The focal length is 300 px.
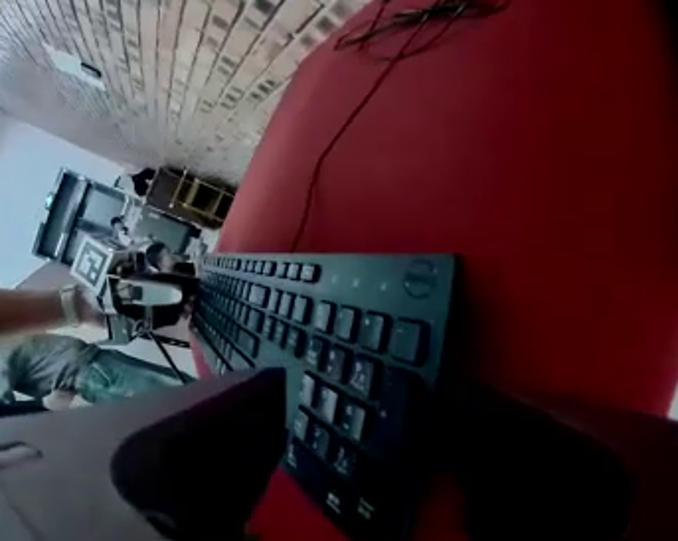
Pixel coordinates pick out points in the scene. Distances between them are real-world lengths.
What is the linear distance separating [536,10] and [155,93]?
4.669 feet

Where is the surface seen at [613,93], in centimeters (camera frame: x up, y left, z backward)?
(7.3, -12.1, -8.6)

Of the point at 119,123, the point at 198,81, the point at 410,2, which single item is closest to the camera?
the point at 410,2

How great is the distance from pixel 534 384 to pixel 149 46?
111.5 cm

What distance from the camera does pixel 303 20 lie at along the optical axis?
447 millimetres

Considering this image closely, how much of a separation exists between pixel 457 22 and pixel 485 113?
11.9cm

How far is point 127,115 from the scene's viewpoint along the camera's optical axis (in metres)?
1.508

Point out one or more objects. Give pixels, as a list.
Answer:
- keyboard [325,368]

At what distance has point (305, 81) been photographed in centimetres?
46.5

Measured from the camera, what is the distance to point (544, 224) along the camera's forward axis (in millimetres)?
106

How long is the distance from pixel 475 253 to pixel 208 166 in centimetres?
249.8

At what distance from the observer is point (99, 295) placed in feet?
1.308

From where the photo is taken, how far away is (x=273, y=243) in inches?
12.58

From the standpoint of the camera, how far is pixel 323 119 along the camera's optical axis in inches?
12.87

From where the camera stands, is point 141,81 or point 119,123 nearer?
point 141,81

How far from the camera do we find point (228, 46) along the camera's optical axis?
0.596m

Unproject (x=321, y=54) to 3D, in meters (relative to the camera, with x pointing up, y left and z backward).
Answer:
(0.397, 0.040, -0.466)

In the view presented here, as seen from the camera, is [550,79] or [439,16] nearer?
[550,79]
